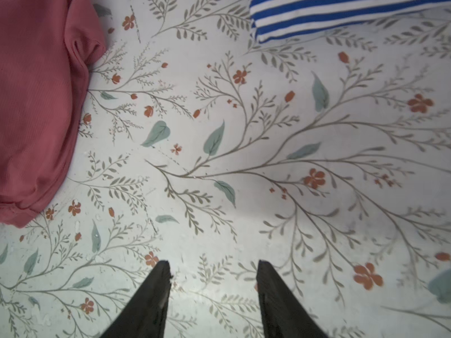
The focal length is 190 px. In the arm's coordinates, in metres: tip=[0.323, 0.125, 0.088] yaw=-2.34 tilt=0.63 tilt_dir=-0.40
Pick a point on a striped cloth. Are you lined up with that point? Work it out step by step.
Striped cloth: pixel (284, 19)
Going straight down, the gripper lands at: (233, 235)
Offset right in the image ≈ 0.046 m
Offset up in the image ≈ 0.159 m
Image right, in the arm's axes = (cos(yaw), sin(yaw)) = (cos(-2.34), sin(-2.34)) = (-0.696, -0.718)
Image up, in the arm's axes = (-sin(yaw), cos(yaw)) = (0.718, -0.696)
Move = offset right × image right + offset up × image up = 0.046 × (-0.696, -0.718) + 0.159 × (0.718, -0.696) = (0.082, -0.144) m
New position = tip + move = (0.323, 0.125) + (0.082, -0.144) = (0.405, -0.019) m
Distance to move = √(0.082² + (-0.144)²) = 0.166 m
Lined up (within 0.02 m)? 0.166 ≥ 0.02, so no
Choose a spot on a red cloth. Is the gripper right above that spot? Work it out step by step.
Red cloth: pixel (22, 47)
Going straight down, the gripper lands at: (233, 235)
Offset right in the image ≈ -0.187 m
Offset up in the image ≈ 0.163 m
Image right, in the arm's axes = (cos(yaw), sin(yaw)) = (cos(-2.34), sin(-2.34)) = (-0.696, -0.718)
Image up, in the arm's axes = (-sin(yaw), cos(yaw)) = (0.718, -0.696)
Move = offset right × image right + offset up × image up = -0.187 × (-0.696, -0.718) + 0.163 × (0.718, -0.696) = (0.247, 0.021) m
New position = tip + move = (0.323, 0.125) + (0.247, 0.021) = (0.570, 0.146) m
Distance to move = √(0.247² + 0.021²) = 0.248 m
Lined up (within 0.02 m)? 0.248 ≥ 0.02, so no
